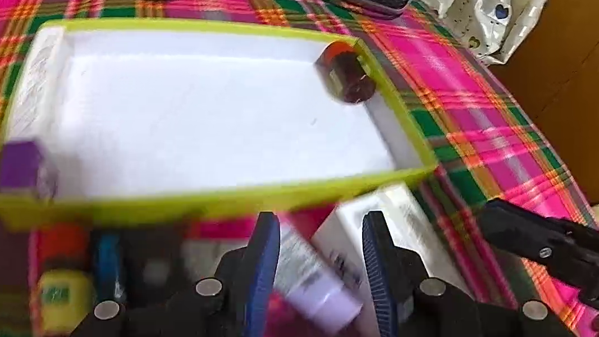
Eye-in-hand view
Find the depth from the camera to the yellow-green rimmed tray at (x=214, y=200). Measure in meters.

The yellow-green rimmed tray at (x=214, y=200) sits about 0.166 meters away.

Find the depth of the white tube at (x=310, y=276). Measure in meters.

The white tube at (x=310, y=276) sits about 0.168 meters away.

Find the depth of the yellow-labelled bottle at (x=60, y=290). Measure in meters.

The yellow-labelled bottle at (x=60, y=290) sits about 0.102 meters away.

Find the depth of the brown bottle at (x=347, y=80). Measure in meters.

The brown bottle at (x=347, y=80) sits about 0.283 meters away.

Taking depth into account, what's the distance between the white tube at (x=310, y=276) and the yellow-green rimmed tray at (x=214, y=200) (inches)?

About 2.5 inches apart.

